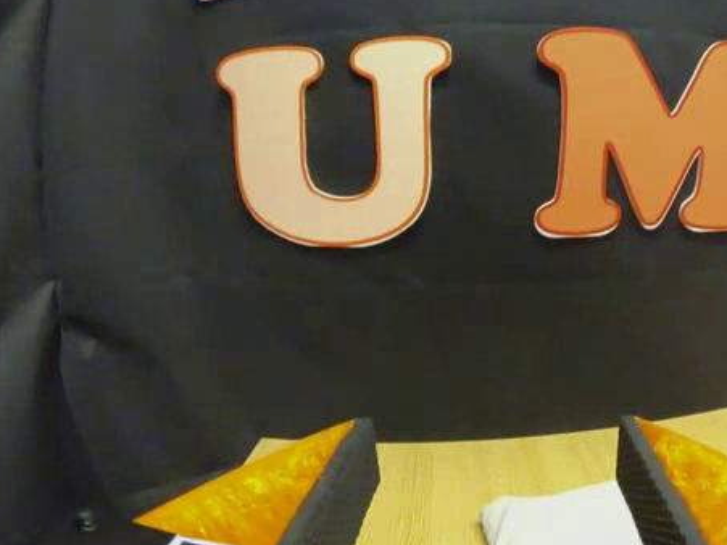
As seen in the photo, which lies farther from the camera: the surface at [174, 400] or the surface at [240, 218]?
the surface at [174, 400]
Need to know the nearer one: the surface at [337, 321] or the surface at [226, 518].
the surface at [226, 518]
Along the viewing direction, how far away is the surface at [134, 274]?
70.9 centimeters
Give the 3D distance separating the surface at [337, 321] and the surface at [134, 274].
31.1 centimeters
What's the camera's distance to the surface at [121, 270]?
70.9 centimeters
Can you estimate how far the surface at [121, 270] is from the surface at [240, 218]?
22.1 centimeters
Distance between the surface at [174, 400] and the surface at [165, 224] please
31.8 centimeters
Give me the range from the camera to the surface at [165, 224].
68.0 centimeters
